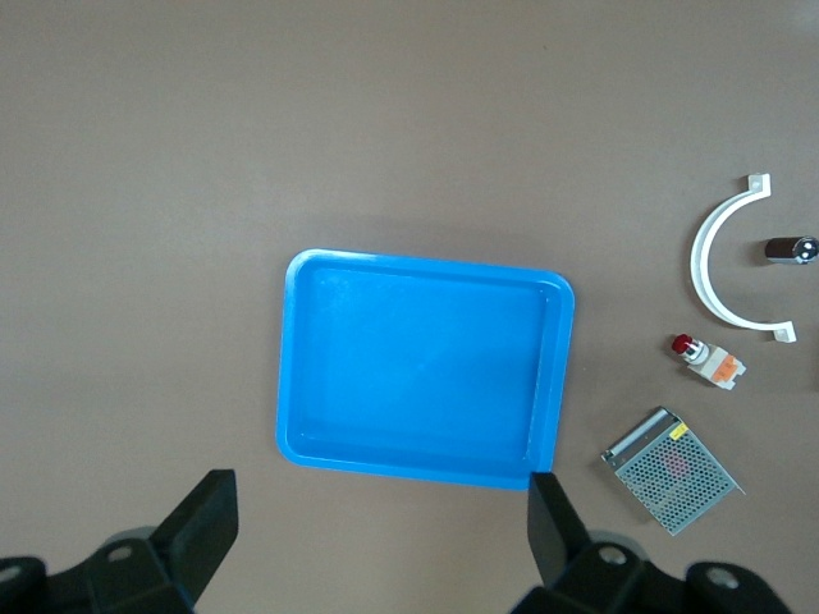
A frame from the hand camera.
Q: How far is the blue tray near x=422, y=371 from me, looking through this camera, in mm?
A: Approx. 610mm
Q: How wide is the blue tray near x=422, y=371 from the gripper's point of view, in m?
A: Approx. 0.34m
